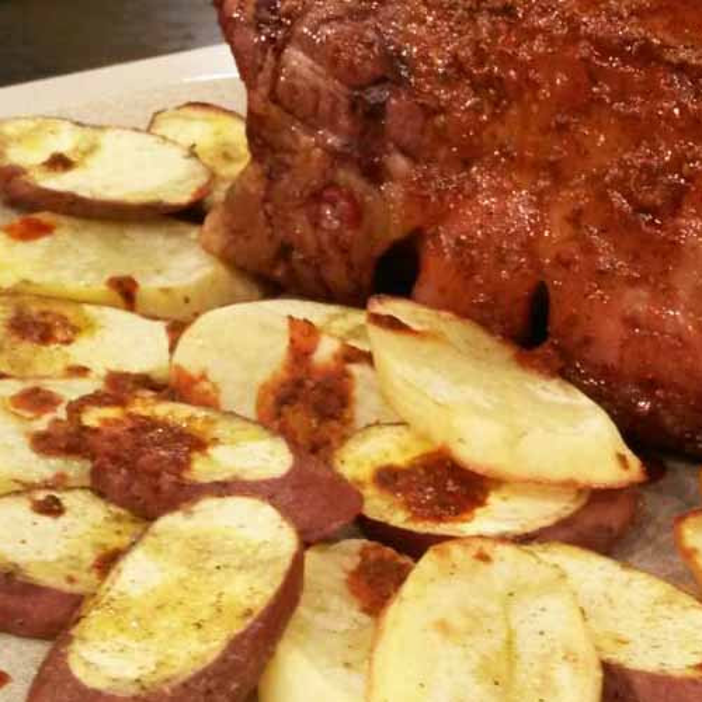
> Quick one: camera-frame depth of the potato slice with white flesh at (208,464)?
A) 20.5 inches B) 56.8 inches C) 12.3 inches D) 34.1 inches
A
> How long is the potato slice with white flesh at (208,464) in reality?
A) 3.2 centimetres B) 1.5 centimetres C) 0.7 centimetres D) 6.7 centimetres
D
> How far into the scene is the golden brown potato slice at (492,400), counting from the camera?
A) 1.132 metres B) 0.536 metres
B
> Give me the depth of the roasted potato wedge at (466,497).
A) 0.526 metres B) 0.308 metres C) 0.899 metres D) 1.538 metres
A
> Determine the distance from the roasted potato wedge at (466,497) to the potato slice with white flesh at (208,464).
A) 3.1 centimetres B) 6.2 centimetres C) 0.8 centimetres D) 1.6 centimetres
B
